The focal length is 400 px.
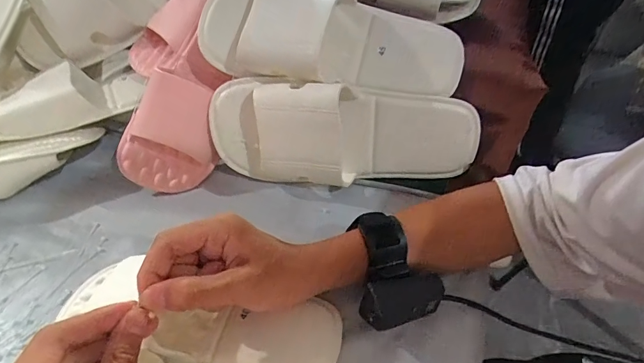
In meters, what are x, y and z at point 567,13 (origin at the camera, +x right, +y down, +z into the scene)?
(0.481, -0.329, 0.779)

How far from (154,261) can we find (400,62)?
332mm

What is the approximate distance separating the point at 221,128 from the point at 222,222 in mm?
176

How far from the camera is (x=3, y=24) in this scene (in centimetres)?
47.0

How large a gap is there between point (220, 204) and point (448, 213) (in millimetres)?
240

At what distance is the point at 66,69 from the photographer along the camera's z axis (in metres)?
0.465

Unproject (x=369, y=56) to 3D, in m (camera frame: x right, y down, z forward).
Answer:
(0.053, -0.140, 0.445)

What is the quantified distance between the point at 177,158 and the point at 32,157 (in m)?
0.142

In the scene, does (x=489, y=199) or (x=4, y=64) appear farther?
(x=4, y=64)

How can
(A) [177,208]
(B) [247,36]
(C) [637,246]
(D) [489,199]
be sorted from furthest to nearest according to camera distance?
(A) [177,208], (B) [247,36], (D) [489,199], (C) [637,246]

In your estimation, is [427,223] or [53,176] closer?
[427,223]

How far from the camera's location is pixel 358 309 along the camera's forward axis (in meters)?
0.339

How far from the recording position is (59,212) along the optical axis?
17.08 inches

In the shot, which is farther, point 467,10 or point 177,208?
point 467,10

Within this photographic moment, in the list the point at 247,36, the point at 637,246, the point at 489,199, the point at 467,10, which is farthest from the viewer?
the point at 467,10

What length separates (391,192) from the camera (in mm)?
449

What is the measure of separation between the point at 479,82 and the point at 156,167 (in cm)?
38.1

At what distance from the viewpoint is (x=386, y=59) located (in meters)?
0.444

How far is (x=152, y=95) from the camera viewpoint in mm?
412

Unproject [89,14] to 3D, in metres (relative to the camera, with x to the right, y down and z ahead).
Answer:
(-0.284, -0.204, 0.485)

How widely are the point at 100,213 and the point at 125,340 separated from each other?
23.1 cm

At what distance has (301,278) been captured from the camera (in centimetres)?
30.3

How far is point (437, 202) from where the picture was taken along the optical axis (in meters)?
0.367
